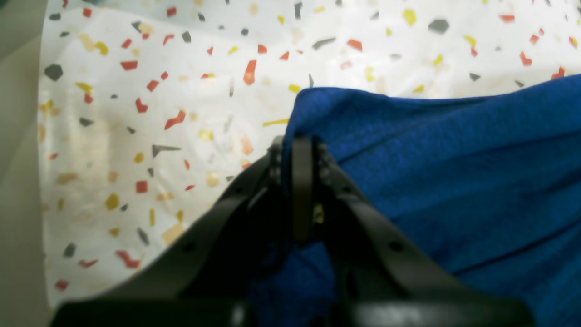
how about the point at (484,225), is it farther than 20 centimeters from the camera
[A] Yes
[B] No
B

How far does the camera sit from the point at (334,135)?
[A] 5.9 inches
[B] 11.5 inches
A

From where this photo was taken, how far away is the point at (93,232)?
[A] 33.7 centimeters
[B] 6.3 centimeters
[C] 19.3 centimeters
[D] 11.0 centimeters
C

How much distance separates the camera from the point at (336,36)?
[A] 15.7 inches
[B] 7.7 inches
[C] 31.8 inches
B

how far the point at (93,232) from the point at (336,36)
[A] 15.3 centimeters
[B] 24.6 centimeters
B

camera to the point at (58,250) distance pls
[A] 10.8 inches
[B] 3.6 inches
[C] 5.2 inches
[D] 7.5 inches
D

